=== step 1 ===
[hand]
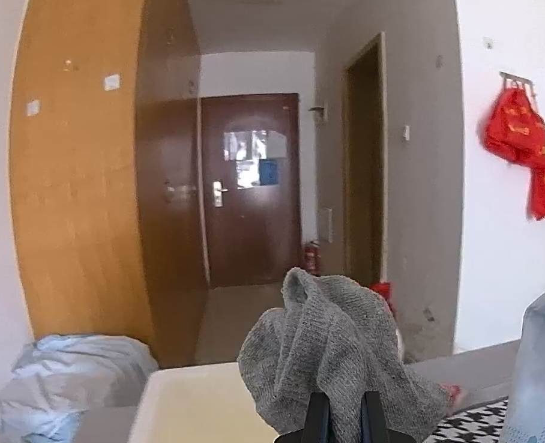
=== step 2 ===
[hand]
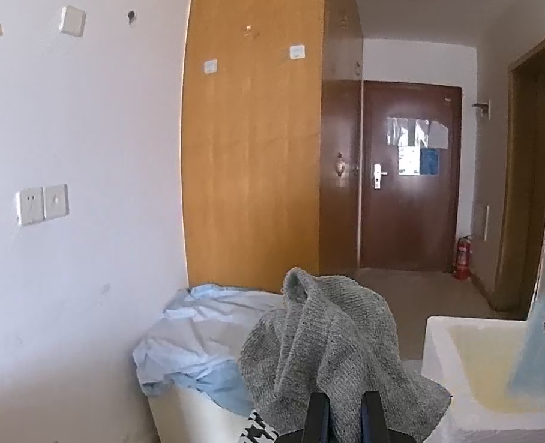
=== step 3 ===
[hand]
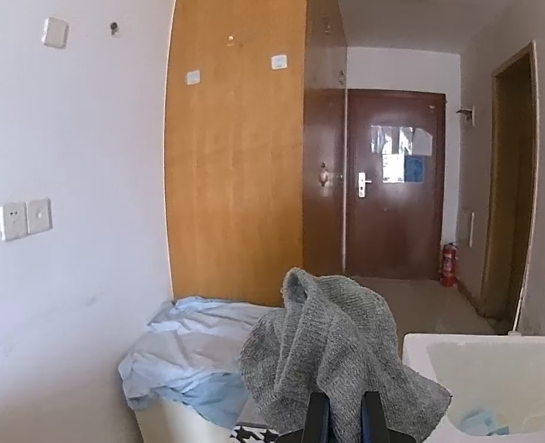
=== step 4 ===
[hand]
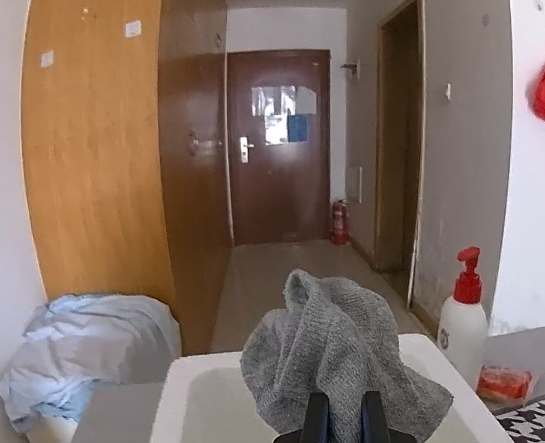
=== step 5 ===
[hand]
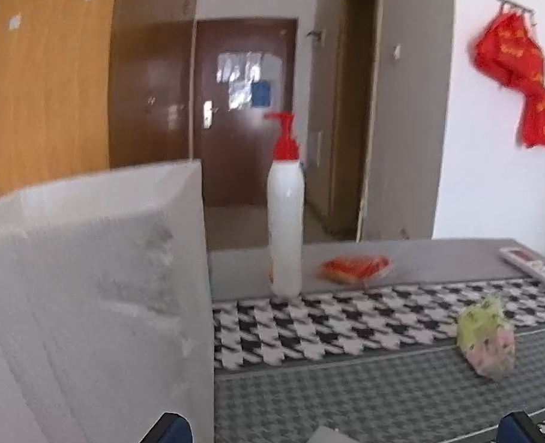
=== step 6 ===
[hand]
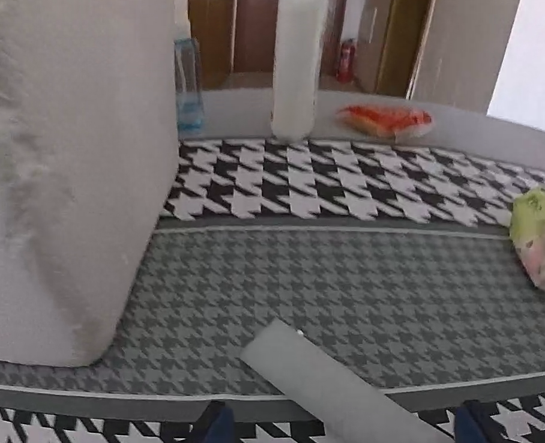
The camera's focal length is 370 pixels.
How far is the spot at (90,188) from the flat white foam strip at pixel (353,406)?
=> Approx. 0.4 ft.
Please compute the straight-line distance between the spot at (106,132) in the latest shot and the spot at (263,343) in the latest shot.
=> Approx. 0.4 ft.
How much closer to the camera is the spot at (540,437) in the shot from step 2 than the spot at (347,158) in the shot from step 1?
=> 8.8 ft.
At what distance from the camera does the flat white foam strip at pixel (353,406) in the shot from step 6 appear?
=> Approx. 0.4 ft.
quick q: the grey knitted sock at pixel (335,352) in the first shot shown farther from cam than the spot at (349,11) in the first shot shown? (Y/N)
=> N.
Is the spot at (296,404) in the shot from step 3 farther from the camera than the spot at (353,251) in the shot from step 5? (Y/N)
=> N.
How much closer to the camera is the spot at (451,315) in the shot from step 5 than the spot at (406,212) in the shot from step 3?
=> 11.0 ft.
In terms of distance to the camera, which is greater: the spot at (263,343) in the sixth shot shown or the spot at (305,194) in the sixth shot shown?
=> The spot at (305,194) in the sixth shot shown.
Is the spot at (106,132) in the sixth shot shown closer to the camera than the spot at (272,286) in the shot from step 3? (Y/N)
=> Y.
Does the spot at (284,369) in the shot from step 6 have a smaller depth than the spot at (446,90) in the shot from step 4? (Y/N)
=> Y.
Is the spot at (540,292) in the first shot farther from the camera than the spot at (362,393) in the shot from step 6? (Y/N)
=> Y.
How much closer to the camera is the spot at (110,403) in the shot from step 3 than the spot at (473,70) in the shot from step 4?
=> 1.0 ft.
